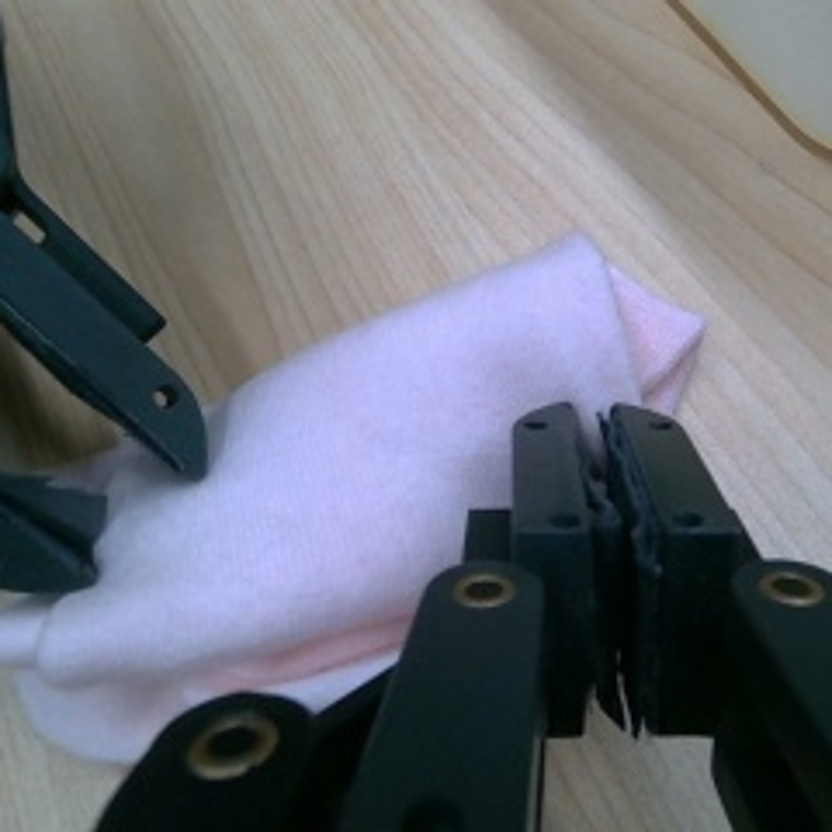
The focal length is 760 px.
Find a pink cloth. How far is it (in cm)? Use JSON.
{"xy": [268, 563], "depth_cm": 9.7}
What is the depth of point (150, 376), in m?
0.100
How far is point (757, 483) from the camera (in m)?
0.127
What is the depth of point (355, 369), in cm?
9.6
